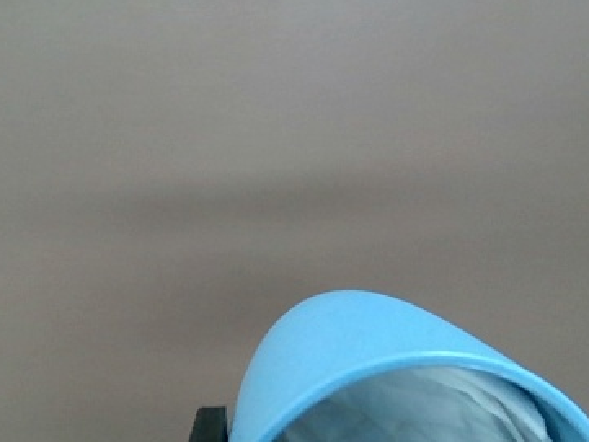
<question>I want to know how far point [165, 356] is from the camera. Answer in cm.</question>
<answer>54.7</answer>
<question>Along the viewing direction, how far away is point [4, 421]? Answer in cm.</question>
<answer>55.5</answer>
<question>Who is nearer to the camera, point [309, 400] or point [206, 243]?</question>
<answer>point [309, 400]</answer>
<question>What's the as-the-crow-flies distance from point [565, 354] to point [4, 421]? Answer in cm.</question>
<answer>50.1</answer>
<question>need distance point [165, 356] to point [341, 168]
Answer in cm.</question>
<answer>22.1</answer>
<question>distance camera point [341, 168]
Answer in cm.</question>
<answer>51.4</answer>
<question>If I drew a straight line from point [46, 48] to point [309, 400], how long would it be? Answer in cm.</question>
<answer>44.1</answer>
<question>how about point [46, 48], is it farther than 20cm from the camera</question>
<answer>Yes.</answer>
